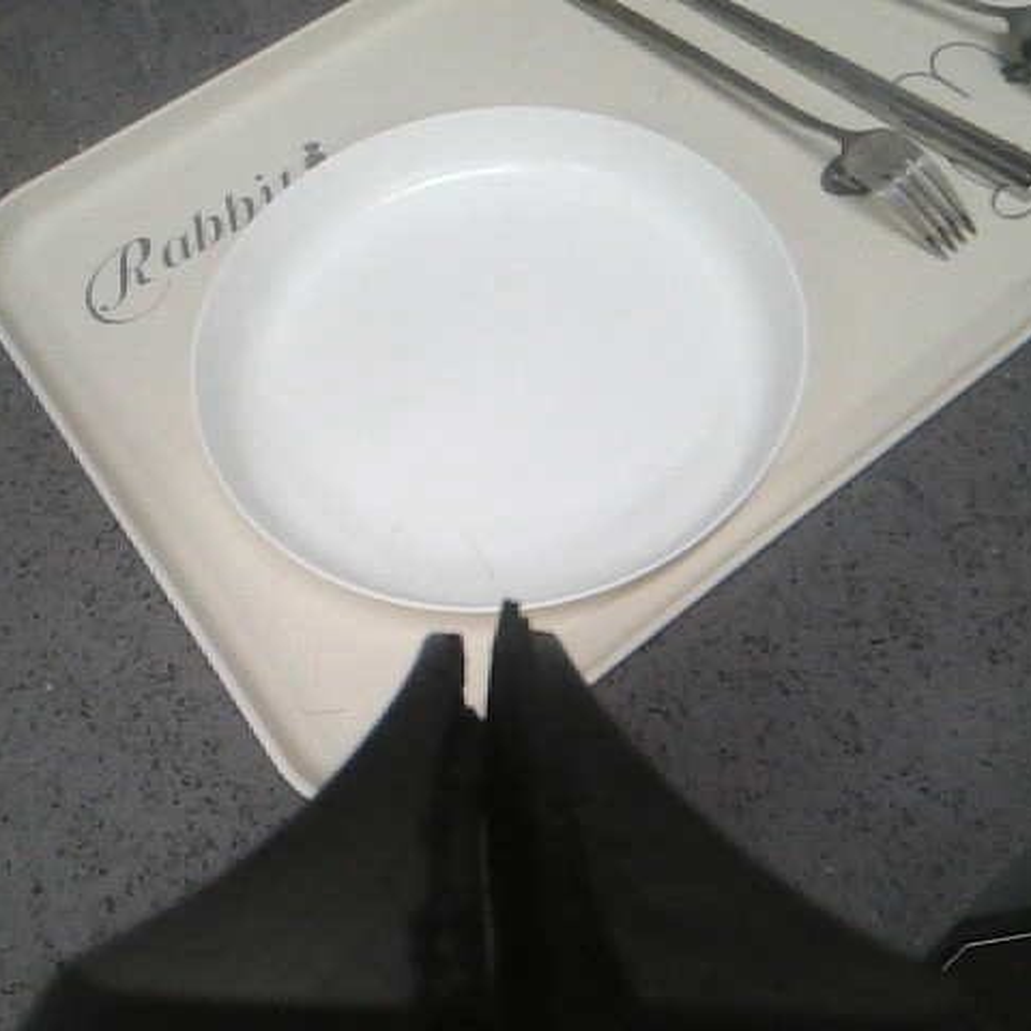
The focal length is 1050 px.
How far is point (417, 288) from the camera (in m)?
0.35
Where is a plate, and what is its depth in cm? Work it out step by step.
Location: (499, 355)
Endpoints: (194, 359), (806, 359)
Size in the image = 806 - 194 = 612 px
Actual size ≈ 18.3 cm
Depth = focal length · actual size / size in the image = 1050 · 18.3 / 612 = 31.4 cm
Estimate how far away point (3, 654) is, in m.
0.30
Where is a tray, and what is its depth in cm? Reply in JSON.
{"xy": [89, 323], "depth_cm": 35.7}
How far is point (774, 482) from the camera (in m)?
0.30
